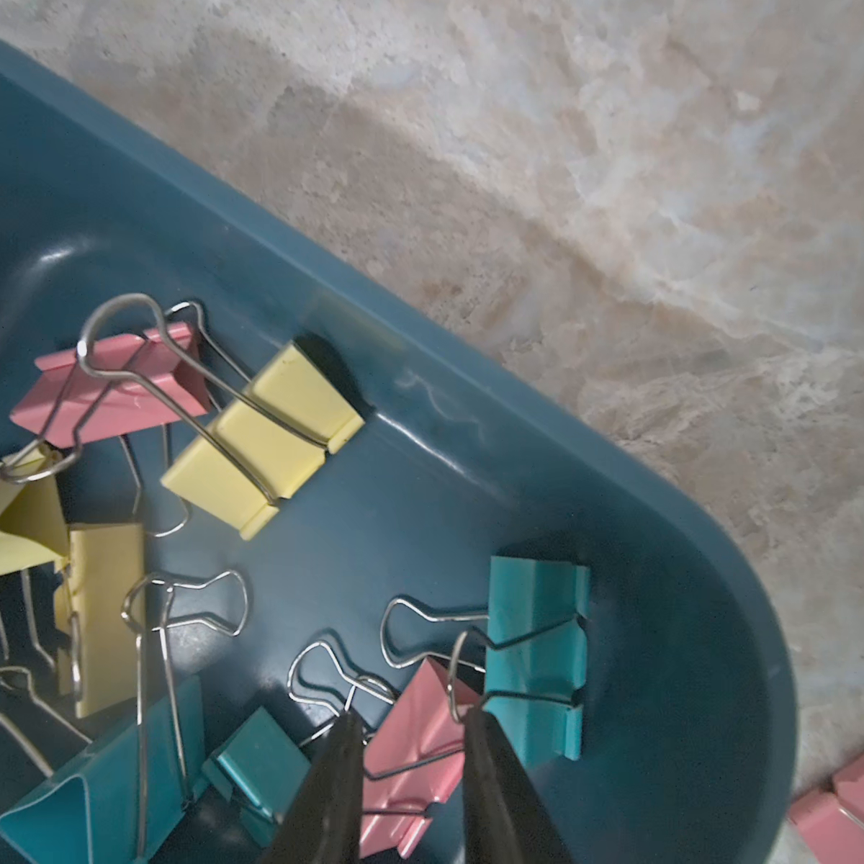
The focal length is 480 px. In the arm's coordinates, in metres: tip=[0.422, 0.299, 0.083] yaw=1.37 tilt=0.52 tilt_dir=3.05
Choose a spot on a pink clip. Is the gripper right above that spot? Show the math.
Pink clip: at (400, 826)
Spot straight below the gripper: (427, 640)
Gap right in the picture ≈ -0.008 m
Gap up in the picture ≈ -0.047 m
Picture right, in the arm's axes = (cos(yaw), sin(yaw)) = (cos(1.37), sin(1.37)) = (0.199, 0.980)
Picture up, in the arm's axes = (-sin(yaw), cos(yaw)) = (-0.980, 0.199)
Move = gap right * picture right + gap up * picture up = -0.008 * (0.199, 0.980) + (-0.047) * (-0.980, 0.199) = (0.044, -0.017) m
Goal = tip + move = (0.422, 0.299) + (0.044, -0.017) = (0.466, 0.282) m
Distance to move = sqrt(0.044^2 + (-0.017)^2) = 0.047 m
Lined up (within 0.02 m)? 0.047 >= 0.02, so no
